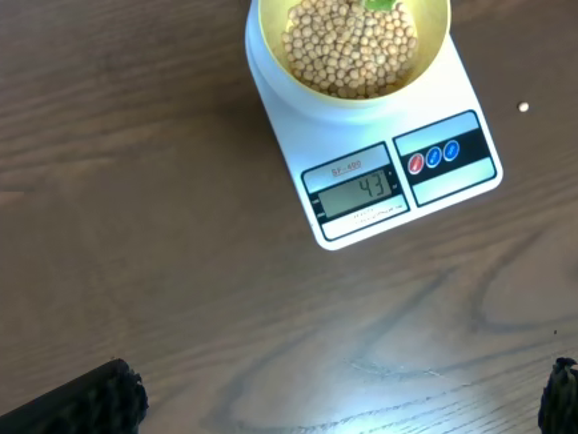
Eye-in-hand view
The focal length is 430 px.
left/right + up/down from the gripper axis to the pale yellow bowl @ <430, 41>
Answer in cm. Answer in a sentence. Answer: It's 5.6 centimeters to the right and 6.5 centimeters up in the gripper's frame.
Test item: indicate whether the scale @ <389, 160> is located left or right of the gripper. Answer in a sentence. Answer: To center on the scale @ <389, 160>, the arm must translate right.
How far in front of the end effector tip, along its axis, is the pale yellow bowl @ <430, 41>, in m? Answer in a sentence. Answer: The fingertips would draw level with the pale yellow bowl @ <430, 41> after a forward move of 0.245 meters.
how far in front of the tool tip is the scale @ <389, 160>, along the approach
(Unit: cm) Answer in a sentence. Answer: The axial distance from the jaws to the scale @ <389, 160> is 24.3 centimeters.
